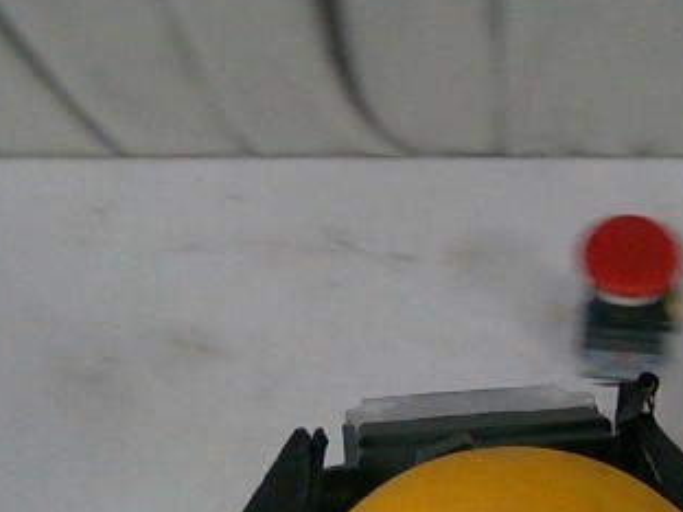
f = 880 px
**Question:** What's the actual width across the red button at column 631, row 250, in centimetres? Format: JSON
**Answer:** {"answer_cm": 3.5}

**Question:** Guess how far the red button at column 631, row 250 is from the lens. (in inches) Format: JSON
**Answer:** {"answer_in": 12.8}

